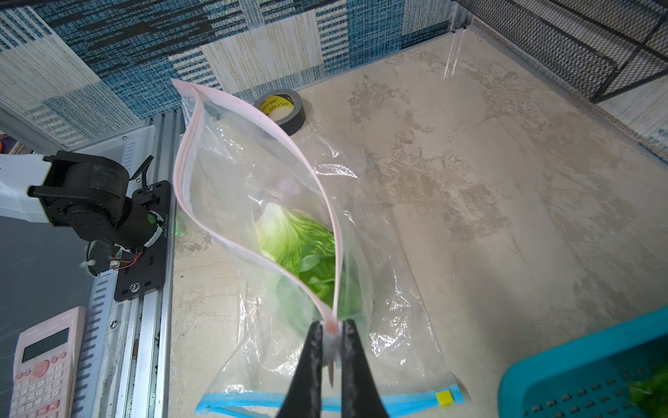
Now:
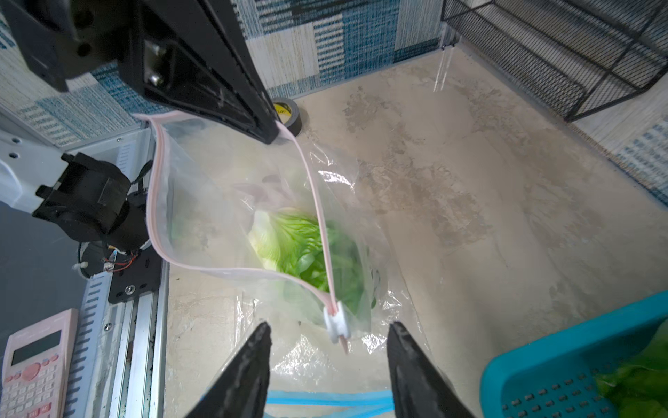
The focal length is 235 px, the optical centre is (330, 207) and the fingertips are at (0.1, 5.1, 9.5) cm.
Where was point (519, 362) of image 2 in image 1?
[543, 368]
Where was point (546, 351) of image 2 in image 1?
[574, 357]
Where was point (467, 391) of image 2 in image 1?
[482, 395]
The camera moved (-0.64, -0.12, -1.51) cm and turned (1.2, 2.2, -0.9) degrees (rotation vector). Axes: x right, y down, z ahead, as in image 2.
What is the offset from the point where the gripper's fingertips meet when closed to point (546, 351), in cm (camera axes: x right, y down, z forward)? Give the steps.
Same point in image 1: (574, 357)
Lens distortion: small
Without the rotation = (574, 357) rotated by (-1.2, -2.2, 0.9) degrees = (557, 362)
Parallax in x = 557 - 546 = 11 px
Pixels from centre = 557 - 330 = 227 px
Depth = (focal length × move right - pixels from centre × move ahead) / parallax = (235 × (-0.64) - 227 × (-1.51)) / 11 = (-150.4 - (-342.77)) / 11 = 192.37 / 11 = 17.5 cm
Right of the camera ≈ 16.2 cm
Down from the camera ≈ 10.1 cm
From the fingertips = (right, down, depth) - fingertips = (16.2, 10.1, 17.5) - (0.1, 5.1, 9.5) = (16.1, 5.0, 8.0) cm
Would the fingertips close on that exact spot? no
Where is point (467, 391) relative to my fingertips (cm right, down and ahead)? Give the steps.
Same point in image 1: (482, 395)
Lens distortion: small
Without the rotation = (482, 395) rotated by (-1.2, -2.2, 0.9) degrees = (469, 401)
Parallax in y = 401 - 391 = 10 px
Pixels from centre = 401 - 207 = 194 px
Depth = (focal length × move down - pixels from centre × move ahead) / parallax = (235 × (-0.12) - 194 × (-1.51)) / 10 = (-28.2 - (-292.94)) / 10 = 264.74 / 10 = 26.5 cm
Right of the camera ≈ 15.6 cm
Down from the camera ≈ 19.4 cm
From the fingertips = (right, down, depth) - fingertips = (15.6, 19.4, 26.5) - (0.1, 5.1, 9.5) = (15.5, 14.3, 17.0) cm
Would the fingertips close on that exact spot? no
